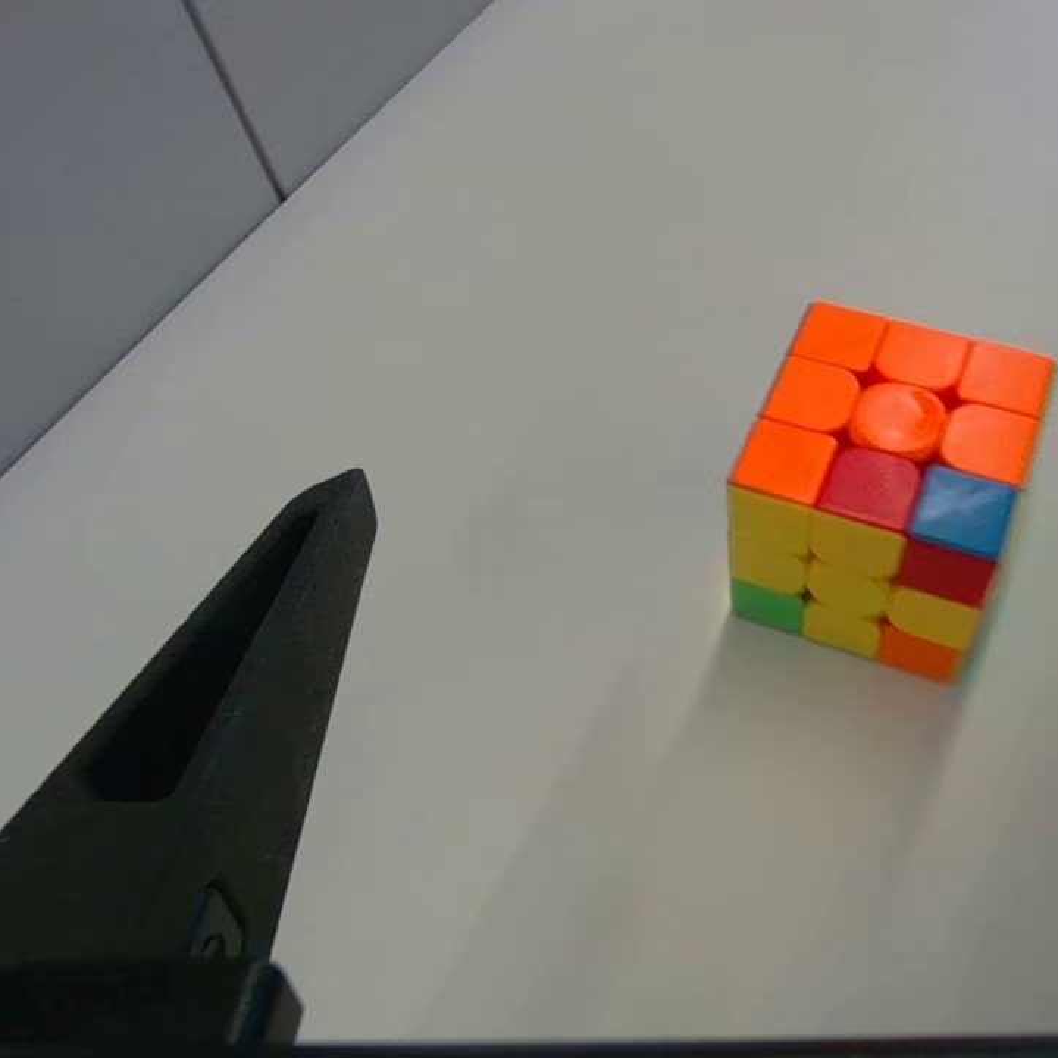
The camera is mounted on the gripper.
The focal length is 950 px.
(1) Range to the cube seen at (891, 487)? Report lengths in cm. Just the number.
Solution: 18.9
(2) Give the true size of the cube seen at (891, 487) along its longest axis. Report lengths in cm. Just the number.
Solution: 7.7
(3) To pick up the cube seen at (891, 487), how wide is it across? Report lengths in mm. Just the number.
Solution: 55
